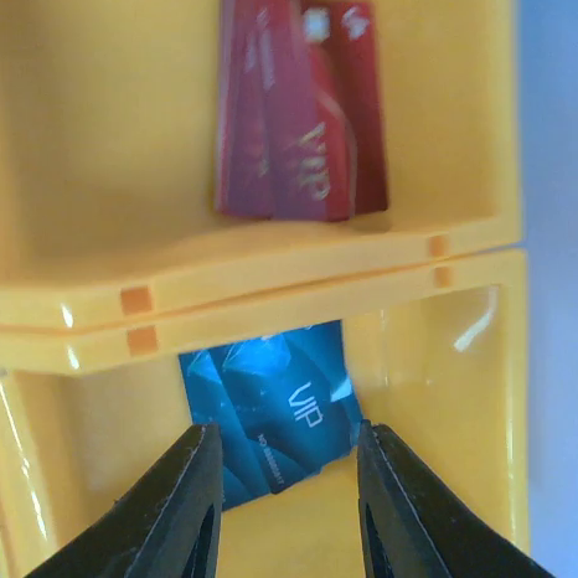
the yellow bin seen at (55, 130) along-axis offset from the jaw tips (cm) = 10.4
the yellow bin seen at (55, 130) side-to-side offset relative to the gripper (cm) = left 8.3
